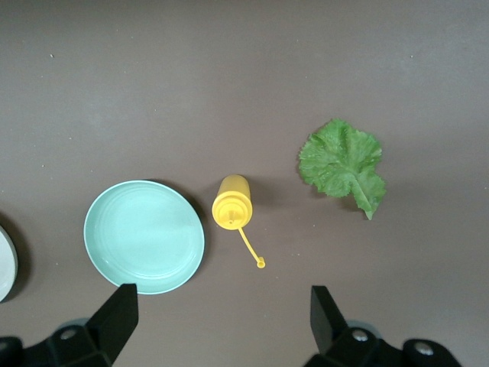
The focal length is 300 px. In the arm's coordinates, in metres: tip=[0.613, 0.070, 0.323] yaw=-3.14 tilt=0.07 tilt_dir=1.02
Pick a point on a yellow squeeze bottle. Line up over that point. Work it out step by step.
Yellow squeeze bottle: pixel (231, 206)
Going straight down, the gripper lands at: (241, 210)
Error right in the picture ≈ -0.011 m
Error up in the picture ≈ 0.004 m
Picture right, in the arm's axes = (cos(yaw), sin(yaw)) = (cos(-3.14), sin(-3.14)) = (-1.000, -0.002)
Picture up, in the arm's axes = (-sin(yaw), cos(yaw)) = (0.002, -1.000)
Move = error right * picture right + error up * picture up = -0.011 * (-1.000, -0.002) + 0.004 * (0.002, -1.000) = (0.011, -0.004) m
Target = tip + move = (0.613, 0.070) + (0.011, -0.004) = (0.624, 0.066) m
Distance to move = sqrt(0.011^2 + (-0.004)^2) = 0.012 m
Lined up before moving (within 0.02 m)? 0.012 < 0.02, so yes
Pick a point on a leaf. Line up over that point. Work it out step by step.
Leaf: pixel (340, 156)
Going straight down, the gripper lands at: (241, 210)
Error right in the picture ≈ 0.149 m
Error up in the picture ≈ 0.049 m
Picture right, in the arm's axes = (cos(yaw), sin(yaw)) = (cos(-3.14), sin(-3.14)) = (-1.000, -0.002)
Picture up, in the arm's axes = (-sin(yaw), cos(yaw)) = (0.002, -1.000)
Move = error right * picture right + error up * picture up = 0.149 * (-1.000, -0.002) + 0.049 * (0.002, -1.000) = (-0.149, -0.049) m
Target = tip + move = (0.613, 0.070) + (-0.149, -0.049) = (0.464, 0.021) m
Distance to move = sqrt((-0.149)^2 + (-0.049)^2) = 0.157 m
Lined up before moving (within 0.02 m)? 0.157 >= 0.02, so no
